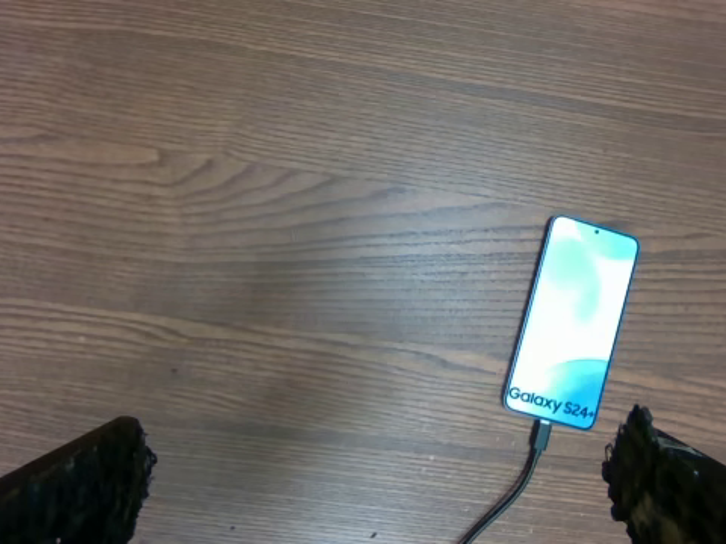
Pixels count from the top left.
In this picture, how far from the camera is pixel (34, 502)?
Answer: Roughly 2.7 inches.
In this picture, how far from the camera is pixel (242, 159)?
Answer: Roughly 14.9 inches.
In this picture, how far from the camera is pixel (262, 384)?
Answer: Roughly 14.5 inches.
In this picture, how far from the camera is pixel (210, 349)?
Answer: Roughly 14.5 inches.
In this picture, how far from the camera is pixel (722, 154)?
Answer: Roughly 15.5 inches.
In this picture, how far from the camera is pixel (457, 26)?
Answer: Roughly 15.3 inches.
